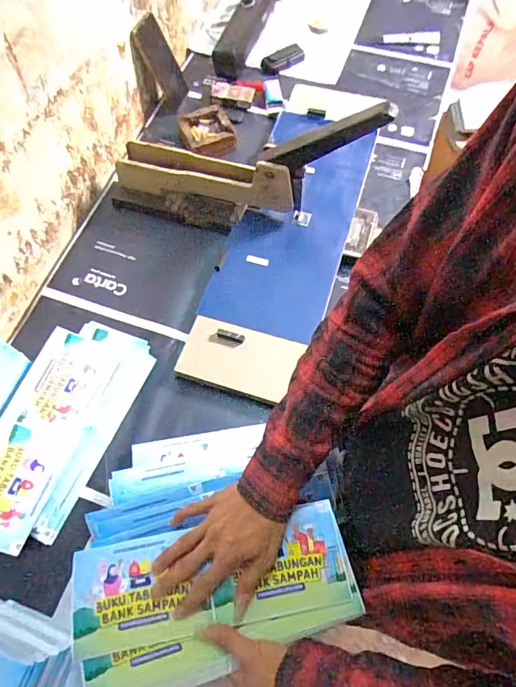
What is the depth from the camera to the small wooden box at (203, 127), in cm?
89.5
